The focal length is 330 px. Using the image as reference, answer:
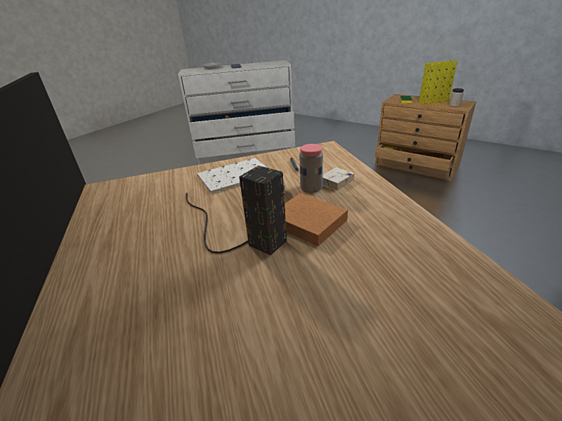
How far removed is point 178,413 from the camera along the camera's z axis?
19.18 inches

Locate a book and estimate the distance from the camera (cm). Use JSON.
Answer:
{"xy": [227, 175], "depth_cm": 113.0}

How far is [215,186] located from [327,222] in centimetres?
42.4

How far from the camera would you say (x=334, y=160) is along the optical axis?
47.72 inches

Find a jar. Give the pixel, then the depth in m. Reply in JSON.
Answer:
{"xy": [311, 168], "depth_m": 0.968}

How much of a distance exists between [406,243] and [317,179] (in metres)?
0.329

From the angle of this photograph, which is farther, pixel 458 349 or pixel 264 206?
pixel 264 206

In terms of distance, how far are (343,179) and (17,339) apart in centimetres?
87.1

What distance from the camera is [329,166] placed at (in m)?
1.169

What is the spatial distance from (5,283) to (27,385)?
0.635 feet

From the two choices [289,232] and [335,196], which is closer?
[289,232]

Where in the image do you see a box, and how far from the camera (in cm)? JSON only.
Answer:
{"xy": [337, 178], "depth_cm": 103.5}

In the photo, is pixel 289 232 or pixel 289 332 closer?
pixel 289 332

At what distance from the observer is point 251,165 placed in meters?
1.191

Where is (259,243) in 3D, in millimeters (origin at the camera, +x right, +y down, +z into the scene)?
(-51, 78, 780)

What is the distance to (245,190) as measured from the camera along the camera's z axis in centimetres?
71.9

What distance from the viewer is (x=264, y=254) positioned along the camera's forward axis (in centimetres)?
78.3

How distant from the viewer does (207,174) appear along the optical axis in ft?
3.766

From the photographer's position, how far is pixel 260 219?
735 mm

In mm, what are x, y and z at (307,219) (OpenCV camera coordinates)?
(67, 22, 836)
